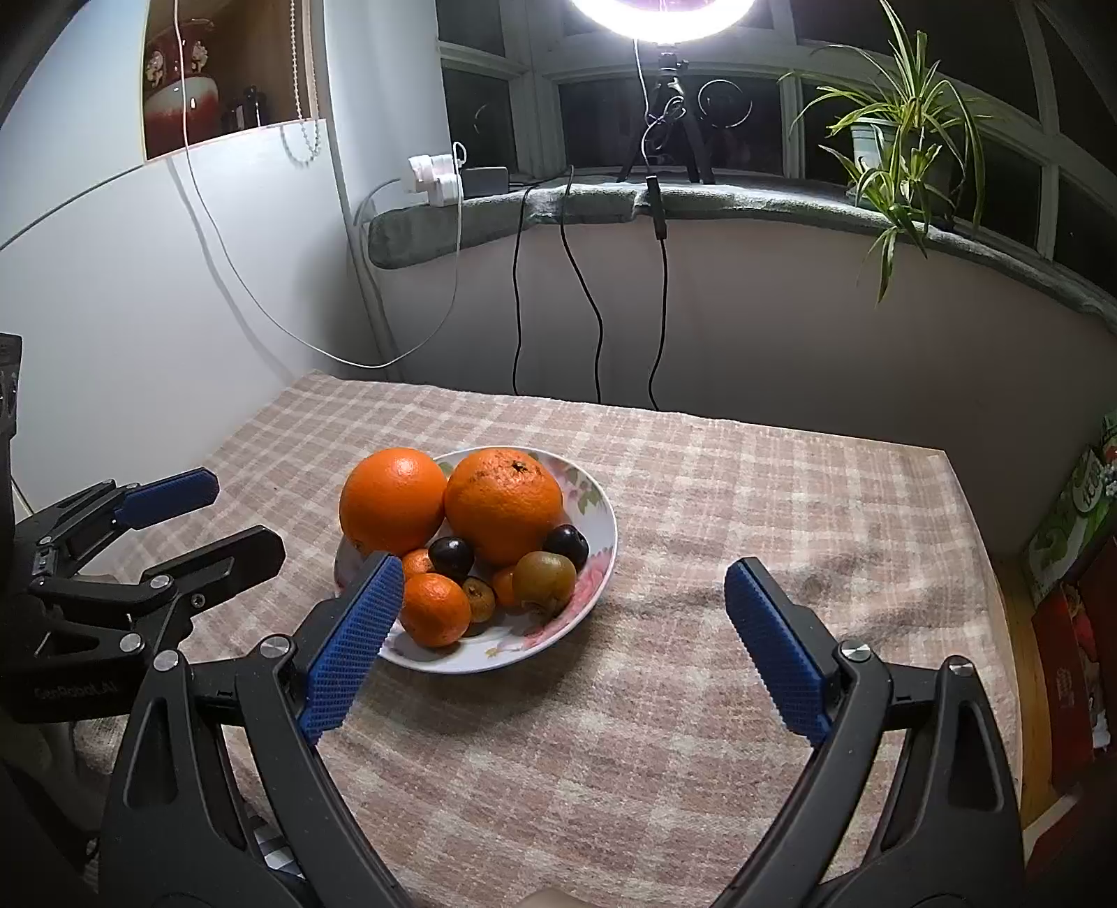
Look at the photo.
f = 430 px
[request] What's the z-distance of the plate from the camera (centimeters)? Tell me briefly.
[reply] Somewhere near 20.2 cm.
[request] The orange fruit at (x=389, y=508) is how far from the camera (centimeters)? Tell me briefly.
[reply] Around 22.2 cm.
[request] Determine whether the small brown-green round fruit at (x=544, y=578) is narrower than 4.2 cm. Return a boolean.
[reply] True
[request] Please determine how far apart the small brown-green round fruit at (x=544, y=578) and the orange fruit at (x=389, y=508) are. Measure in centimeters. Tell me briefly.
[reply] About 9.3 cm, straight-line.
